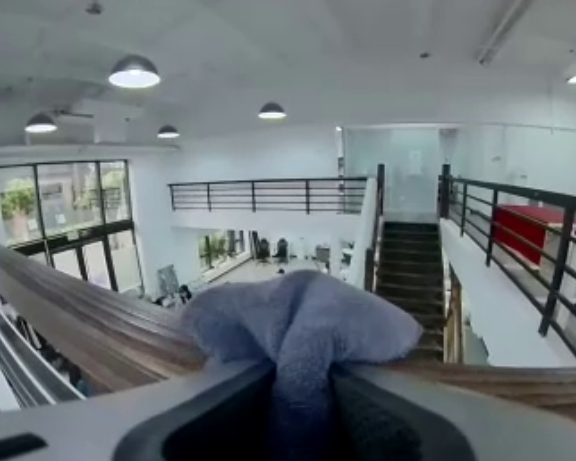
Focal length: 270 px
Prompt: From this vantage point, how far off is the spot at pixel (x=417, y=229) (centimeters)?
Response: Close to 565.1 centimeters.

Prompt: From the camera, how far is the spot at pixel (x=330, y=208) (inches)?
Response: Maybe 271.7 inches.

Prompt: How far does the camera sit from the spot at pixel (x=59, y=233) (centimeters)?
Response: It's 567.7 centimeters away.

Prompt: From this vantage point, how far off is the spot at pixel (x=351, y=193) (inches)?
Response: Roughly 262.4 inches.

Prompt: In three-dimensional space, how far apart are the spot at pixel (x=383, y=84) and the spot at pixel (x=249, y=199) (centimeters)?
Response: I'd say 454.0 centimeters.

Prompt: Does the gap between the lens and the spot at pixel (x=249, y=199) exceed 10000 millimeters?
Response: no

